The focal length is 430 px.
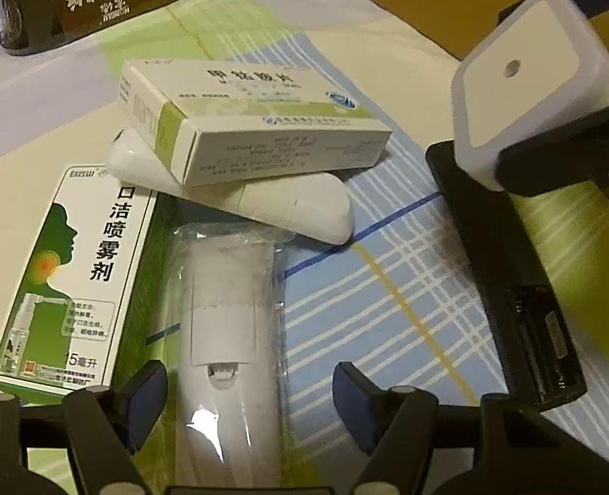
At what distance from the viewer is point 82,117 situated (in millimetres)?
250

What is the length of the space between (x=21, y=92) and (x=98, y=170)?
171mm

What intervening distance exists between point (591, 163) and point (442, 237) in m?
0.117

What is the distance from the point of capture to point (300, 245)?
20.2 cm

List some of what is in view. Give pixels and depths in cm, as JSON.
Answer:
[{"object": "wrapped white remote", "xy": [229, 347], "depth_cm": 15.5}, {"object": "white case", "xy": [290, 198], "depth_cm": 18.3}]

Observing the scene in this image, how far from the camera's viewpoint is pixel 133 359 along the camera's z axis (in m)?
0.152

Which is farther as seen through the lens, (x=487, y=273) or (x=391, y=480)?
(x=487, y=273)

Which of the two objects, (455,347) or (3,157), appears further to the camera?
(3,157)

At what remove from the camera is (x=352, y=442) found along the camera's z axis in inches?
6.01

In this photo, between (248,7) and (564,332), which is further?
(248,7)

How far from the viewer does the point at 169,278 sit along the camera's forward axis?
186mm

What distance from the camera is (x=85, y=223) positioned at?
0.549ft

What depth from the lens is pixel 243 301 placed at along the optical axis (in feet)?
0.539

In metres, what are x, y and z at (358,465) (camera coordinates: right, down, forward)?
(0.022, 0.081, 0.148)

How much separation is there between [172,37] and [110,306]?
248 mm

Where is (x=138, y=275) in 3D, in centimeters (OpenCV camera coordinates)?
(-6.4, 1.0, 15.8)

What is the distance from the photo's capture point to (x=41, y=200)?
0.692 ft

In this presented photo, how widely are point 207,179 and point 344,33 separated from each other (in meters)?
0.224
